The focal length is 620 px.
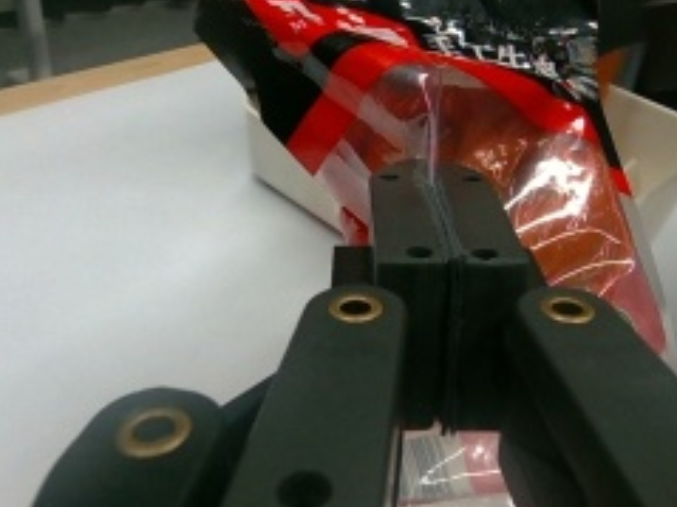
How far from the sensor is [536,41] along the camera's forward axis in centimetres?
13.1

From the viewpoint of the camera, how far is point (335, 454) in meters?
0.055

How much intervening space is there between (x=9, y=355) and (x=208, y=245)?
10.7 cm

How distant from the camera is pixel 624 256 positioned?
118 millimetres

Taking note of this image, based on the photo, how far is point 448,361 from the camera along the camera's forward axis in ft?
0.286

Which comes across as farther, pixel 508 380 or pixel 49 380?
pixel 49 380

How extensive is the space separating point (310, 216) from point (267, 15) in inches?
9.95

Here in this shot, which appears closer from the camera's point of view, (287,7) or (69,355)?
(287,7)

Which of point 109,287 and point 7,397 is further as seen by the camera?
point 109,287

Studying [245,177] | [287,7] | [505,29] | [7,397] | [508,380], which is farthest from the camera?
[245,177]

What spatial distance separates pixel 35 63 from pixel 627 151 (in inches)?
69.76

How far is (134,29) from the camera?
2.338 meters

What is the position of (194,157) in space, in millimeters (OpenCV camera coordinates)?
(-92, -62, 400)

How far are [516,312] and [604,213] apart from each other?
0.189ft

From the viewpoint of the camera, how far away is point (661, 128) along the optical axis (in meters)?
0.320

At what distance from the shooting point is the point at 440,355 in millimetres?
88

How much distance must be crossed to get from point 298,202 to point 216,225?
4.8 centimetres

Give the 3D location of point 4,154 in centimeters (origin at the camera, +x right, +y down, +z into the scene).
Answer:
(-19.6, -5.9, 37.4)

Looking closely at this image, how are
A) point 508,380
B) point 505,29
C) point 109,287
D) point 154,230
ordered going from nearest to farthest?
1. point 508,380
2. point 505,29
3. point 109,287
4. point 154,230

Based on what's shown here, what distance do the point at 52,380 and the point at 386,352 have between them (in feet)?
0.720

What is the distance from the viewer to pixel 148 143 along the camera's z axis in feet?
1.331

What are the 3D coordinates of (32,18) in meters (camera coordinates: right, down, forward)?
(-0.803, -0.621, 1.664)

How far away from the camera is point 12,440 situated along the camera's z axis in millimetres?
228
